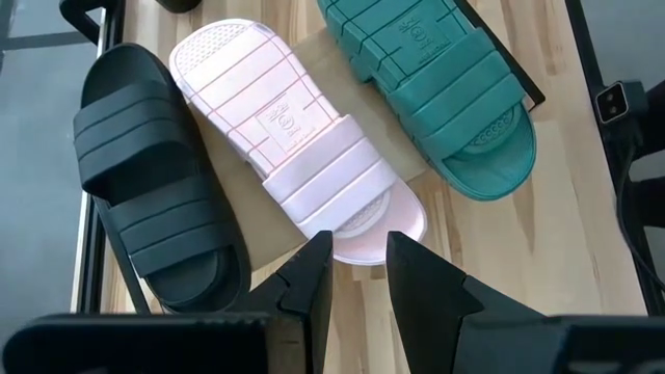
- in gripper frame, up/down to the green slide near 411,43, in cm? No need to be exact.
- About 8 cm up.
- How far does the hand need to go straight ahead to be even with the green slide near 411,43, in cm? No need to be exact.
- Close to 23 cm.
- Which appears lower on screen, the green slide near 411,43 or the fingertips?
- The fingertips are lower in the camera image.
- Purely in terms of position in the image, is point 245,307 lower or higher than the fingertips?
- In the image, point 245,307 appears lower than the fingertips.
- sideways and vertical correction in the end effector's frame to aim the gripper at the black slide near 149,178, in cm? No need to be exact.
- It's 17 cm left and 3 cm down.
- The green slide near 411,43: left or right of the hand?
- Hmm, right.
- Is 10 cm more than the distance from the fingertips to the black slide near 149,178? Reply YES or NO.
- NO.
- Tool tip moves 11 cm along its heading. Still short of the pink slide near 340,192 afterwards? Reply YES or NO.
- YES.
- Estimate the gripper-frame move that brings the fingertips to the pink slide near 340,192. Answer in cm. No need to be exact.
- Shift 1 cm left, 4 cm down and 17 cm forward.
